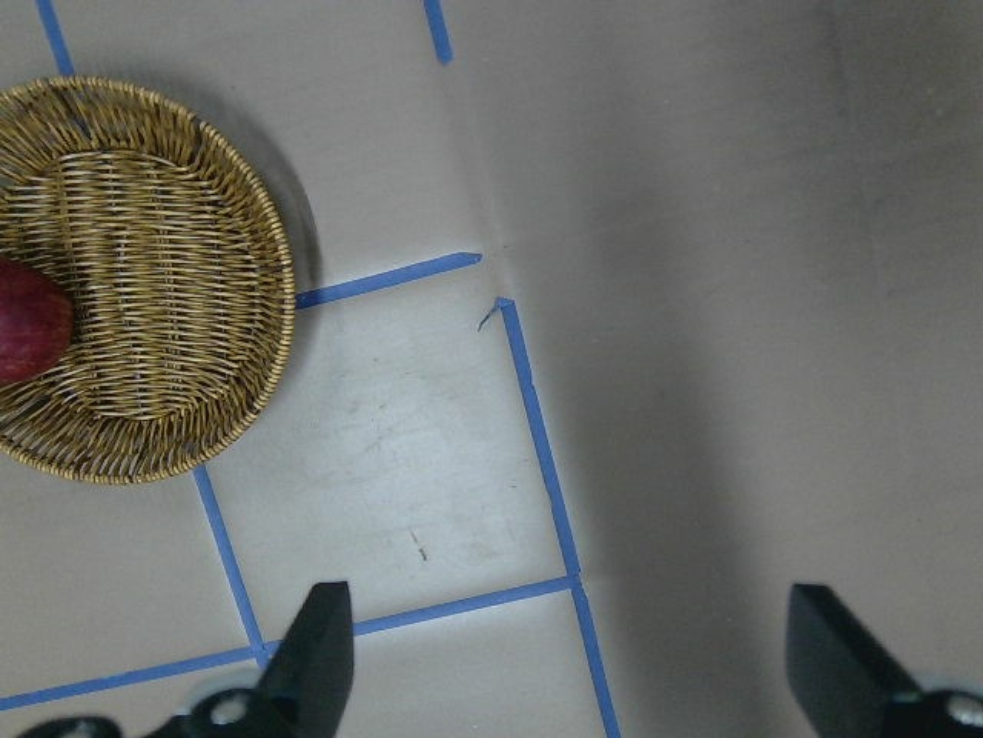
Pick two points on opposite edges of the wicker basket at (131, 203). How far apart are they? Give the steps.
True span ≈ 24.0 cm
Edge pixels: (147, 91), (147, 480)
Apparent span = 480 - 91 = 389 px
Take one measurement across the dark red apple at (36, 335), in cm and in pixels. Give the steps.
True span ≈ 6.5 cm
Edge pixels: (36, 271), (36, 375)
Apparent span = 375 - 271 = 104 px
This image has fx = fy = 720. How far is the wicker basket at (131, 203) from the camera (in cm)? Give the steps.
Depth = focal length * true span / apparent span = 720 * 24.0 / 389 = 44.4 cm
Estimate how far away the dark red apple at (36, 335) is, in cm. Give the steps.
Depth = focal length * true span / apparent span = 720 * 6.5 / 104 = 45.0 cm
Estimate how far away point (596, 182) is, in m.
0.455
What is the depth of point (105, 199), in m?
0.461
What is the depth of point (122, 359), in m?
0.480
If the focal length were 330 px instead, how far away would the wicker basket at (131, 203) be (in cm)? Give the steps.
Depth = focal length * true span / apparent span = 330 * 24.0 / 389 = 20.4 cm
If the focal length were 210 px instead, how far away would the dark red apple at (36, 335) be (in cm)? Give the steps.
Depth = focal length * true span / apparent span = 210 * 6.5 / 104 = 13.1 cm
